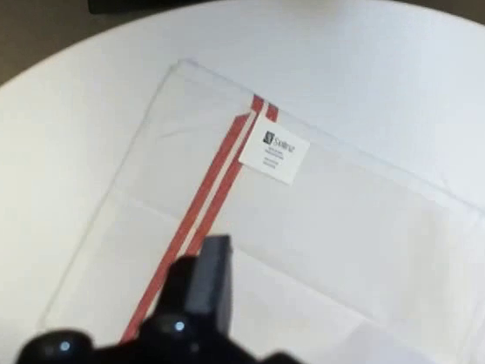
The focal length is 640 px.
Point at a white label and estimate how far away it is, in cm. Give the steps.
Location: (276, 150)
Opposite edges: (249, 137), (300, 162)
Apparent size = sqrt((300 - 249)^2 + (162 - 137)^2) = 57 px
Actual size ≈ 5.0 cm
Depth = focal length * actual size / apparent size = 640 * 5.0 / 57 = 56.1 cm
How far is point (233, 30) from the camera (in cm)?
54.5
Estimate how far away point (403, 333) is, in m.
0.574
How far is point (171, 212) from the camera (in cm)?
55.3
